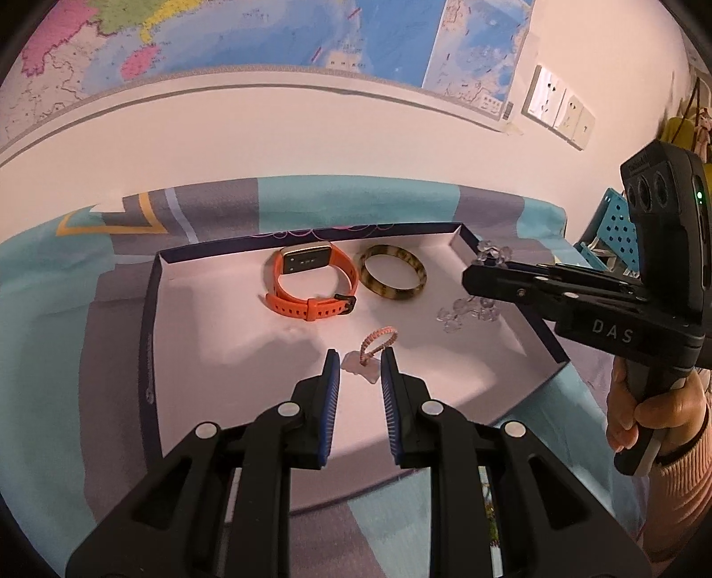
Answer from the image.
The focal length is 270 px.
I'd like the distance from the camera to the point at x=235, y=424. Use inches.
5.2 in.
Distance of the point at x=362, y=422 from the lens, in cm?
15.1 cm.
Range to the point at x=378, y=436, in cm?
14.6 cm.
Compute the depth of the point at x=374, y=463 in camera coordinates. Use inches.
5.3 in.
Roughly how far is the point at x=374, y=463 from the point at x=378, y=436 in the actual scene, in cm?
1.7 cm.
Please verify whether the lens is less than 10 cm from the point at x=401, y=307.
No.
